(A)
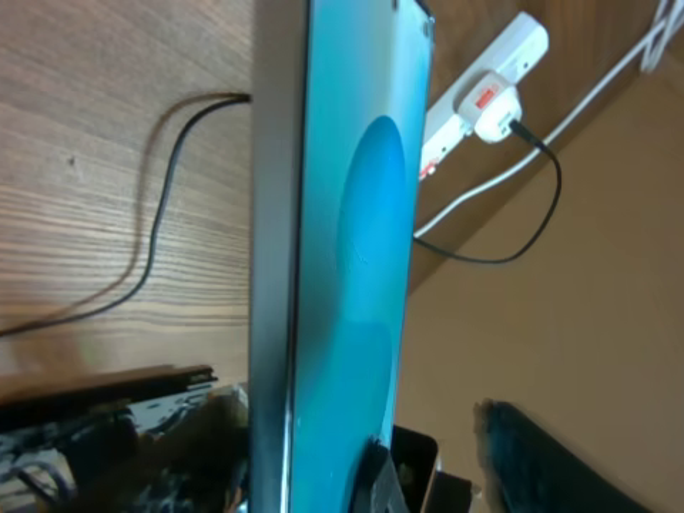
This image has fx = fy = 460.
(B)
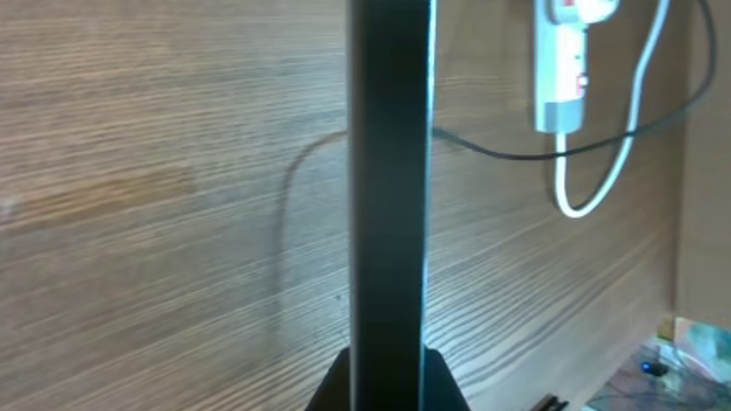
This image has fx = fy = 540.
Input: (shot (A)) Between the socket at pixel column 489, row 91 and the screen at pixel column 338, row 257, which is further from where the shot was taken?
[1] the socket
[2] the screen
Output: 1
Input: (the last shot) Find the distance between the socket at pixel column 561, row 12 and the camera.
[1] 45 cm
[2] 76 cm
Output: 1
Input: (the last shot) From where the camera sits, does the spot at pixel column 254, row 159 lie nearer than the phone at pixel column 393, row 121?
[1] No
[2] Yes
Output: 1
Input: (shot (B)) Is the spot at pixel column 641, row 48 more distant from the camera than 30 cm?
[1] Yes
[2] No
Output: 1
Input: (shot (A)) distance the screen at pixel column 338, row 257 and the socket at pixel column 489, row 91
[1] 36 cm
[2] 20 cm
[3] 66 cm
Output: 1
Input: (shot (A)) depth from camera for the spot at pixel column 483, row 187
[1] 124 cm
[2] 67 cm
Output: 2
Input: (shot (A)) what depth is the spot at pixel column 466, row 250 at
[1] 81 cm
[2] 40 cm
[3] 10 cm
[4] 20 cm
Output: 1
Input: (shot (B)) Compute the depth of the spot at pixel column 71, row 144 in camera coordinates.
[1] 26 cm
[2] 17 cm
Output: 1
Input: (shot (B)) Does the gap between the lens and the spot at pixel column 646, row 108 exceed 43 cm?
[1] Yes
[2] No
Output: 1
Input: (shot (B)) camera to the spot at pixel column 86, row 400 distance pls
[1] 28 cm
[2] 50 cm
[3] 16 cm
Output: 1
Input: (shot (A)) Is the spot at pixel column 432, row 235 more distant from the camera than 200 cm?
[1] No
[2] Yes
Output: 1
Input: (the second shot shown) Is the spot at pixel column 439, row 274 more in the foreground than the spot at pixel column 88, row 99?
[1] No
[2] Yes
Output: 1
